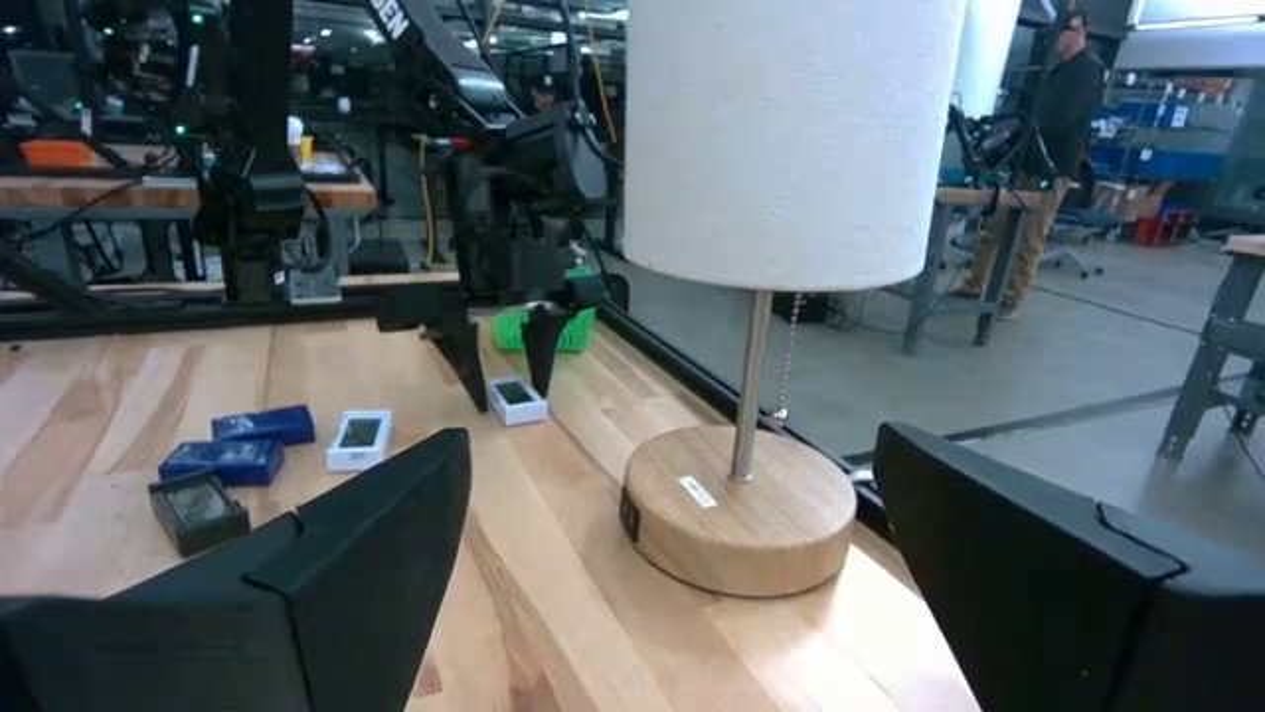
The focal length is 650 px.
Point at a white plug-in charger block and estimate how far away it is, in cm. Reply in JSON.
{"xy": [358, 447], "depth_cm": 42.9}
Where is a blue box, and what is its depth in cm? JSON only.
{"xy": [244, 461], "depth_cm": 40.1}
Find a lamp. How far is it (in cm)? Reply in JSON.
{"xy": [787, 105], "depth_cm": 25.4}
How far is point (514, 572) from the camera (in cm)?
35.0
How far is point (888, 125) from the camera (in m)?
0.26
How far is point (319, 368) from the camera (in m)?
0.58
